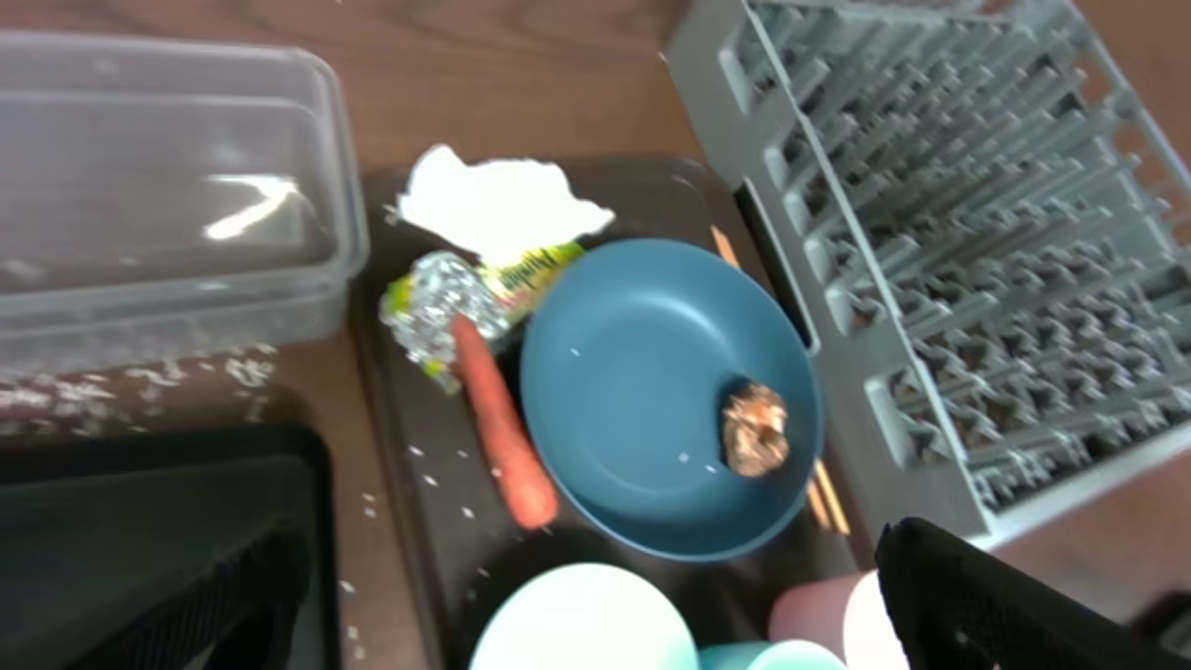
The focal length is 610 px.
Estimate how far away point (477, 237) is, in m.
0.390
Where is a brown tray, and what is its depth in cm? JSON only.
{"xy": [473, 557], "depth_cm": 33.6}
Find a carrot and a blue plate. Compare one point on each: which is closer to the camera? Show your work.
Carrot: pixel (527, 486), depth ≈ 33.0 cm
Blue plate: pixel (659, 326), depth ≈ 43.1 cm
Comparison: 33.0 < 43.1
Closer to the camera: carrot
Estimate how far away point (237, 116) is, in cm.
32.4
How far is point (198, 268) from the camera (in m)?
0.342
